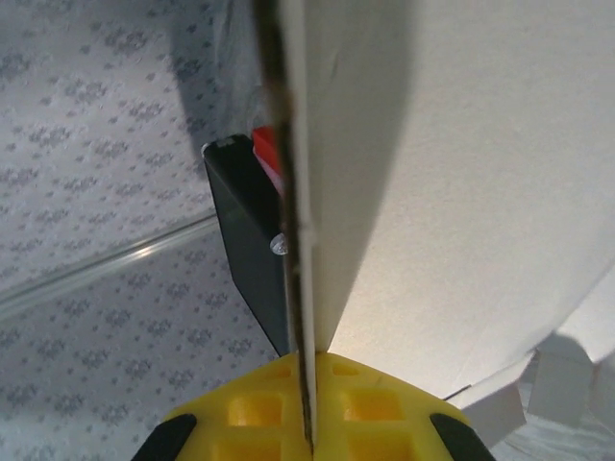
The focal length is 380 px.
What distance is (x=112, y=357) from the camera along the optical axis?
74.8cm

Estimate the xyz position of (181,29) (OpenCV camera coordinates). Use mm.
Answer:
(-163, -257, 474)

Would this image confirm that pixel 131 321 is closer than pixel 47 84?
No

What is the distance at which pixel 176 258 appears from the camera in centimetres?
86.1

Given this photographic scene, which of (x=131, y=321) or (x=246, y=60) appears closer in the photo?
(x=246, y=60)

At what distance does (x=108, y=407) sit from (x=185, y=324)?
0.671 ft

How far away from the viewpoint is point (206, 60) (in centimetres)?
53.4

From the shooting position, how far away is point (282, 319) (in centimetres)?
47.4

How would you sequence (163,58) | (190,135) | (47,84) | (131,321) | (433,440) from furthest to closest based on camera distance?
(131,321) → (190,135) → (163,58) → (47,84) → (433,440)

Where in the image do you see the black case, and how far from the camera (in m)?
(245, 250), 0.479 m

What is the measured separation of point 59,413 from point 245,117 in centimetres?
65.4

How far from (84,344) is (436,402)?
0.86 meters

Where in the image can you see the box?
[461, 192]

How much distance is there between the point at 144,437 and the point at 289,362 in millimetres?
771

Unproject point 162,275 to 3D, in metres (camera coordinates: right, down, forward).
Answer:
(-0.328, 0.099, 0.840)

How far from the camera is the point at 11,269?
69.0 cm

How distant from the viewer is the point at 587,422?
20.7cm

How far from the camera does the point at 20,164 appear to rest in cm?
51.8

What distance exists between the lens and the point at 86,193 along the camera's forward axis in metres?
0.63
